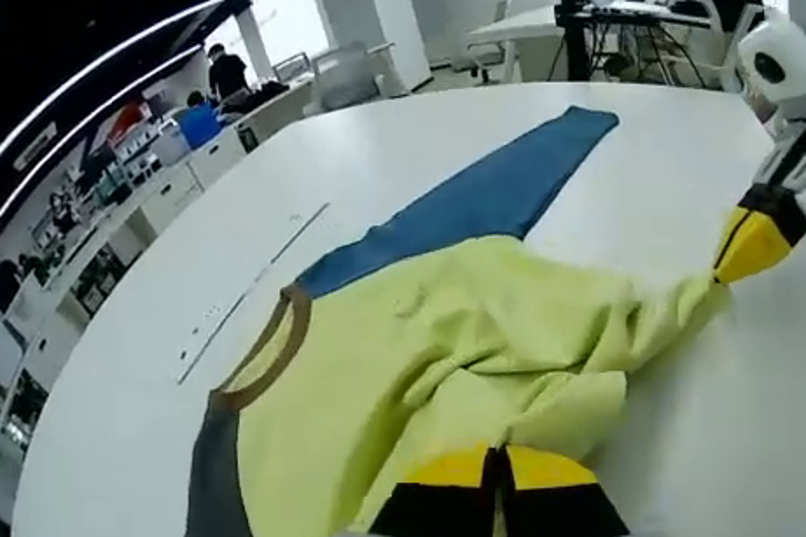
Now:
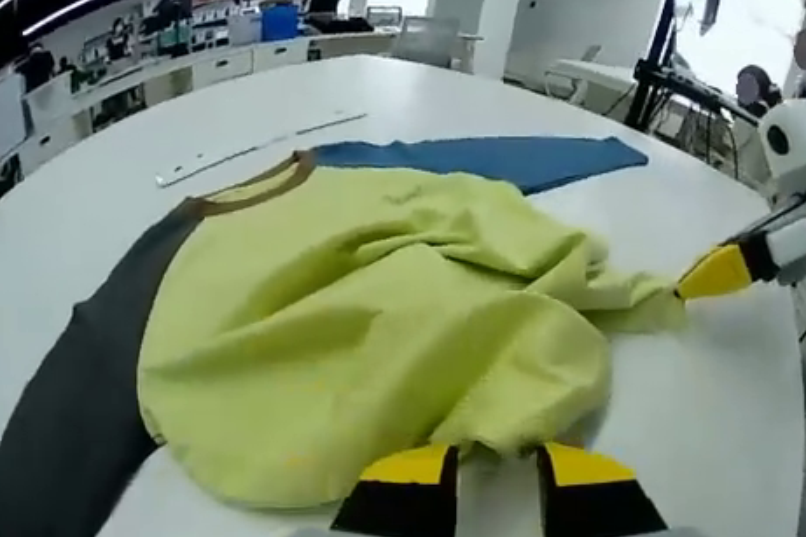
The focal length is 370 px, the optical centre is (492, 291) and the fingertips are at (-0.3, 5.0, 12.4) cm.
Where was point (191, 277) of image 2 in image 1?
[266, 481]
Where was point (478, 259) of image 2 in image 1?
[520, 369]
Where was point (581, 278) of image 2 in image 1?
[625, 342]
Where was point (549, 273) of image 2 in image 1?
[595, 353]
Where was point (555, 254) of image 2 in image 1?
[592, 331]
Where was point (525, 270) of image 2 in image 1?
[570, 362]
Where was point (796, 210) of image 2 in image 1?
out of view
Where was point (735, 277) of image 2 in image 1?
[772, 248]
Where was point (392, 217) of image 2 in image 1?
[417, 347]
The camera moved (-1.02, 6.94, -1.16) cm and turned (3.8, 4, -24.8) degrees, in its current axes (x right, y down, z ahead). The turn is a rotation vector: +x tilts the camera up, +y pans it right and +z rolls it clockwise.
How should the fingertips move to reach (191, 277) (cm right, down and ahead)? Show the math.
Match in image 1: (266, 481)
Lens distortion: too large to triangulate
Depth by eye ~ 17.4 cm
Right of the camera ~ -18.8 cm
Down from the camera ~ -0.9 cm
Offset = (right, down, depth) - fingertips = (-18.8, -0.9, 17.4) - (-0.3, 5.0, 12.4) = (-18.5, -5.9, 5.0) cm
Between the fingers? no
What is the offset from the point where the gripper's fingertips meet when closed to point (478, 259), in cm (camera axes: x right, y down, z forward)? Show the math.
Match in image 1: (520, 369)
Lens distortion: small
With the camera's turn undone = (520, 369) rotated by (-3.8, -4, 24.8) degrees = (454, 393)
Parallax in y = 393 - 259 = 134 px
Pixels from centre = 393 - 291 = 102 px
Depth = (focal length * move down - pixels from centre * move ahead) / parallax = (370 * 6.94 - 102 * (-1.16)) / 134 = (2567.8 - (-118.32)) / 134 = 2686.12 / 134 = 20.0 cm
Right of the camera = (x - centre x) * depth / focal length = (478 - 492) * 20.0 / 370 = -0.8 cm
Down from the camera = (y - centre y) * depth / focal length = (259 - 291) * 20.0 / 370 = -1.7 cm
Offset = (right, down, depth) - fingertips = (-0.8, -1.7, 20.0) - (-0.3, 5.0, 12.4) = (-0.5, -6.7, 7.6) cm
Between the fingers? no
